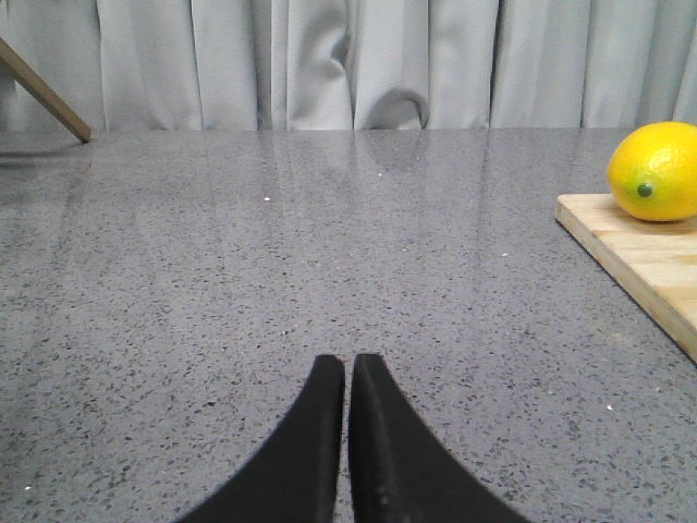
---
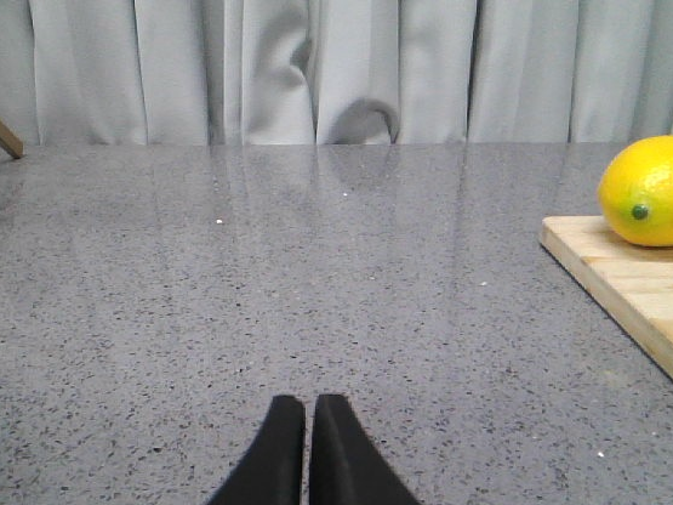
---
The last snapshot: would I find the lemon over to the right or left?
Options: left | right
right
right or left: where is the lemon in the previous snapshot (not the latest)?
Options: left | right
right
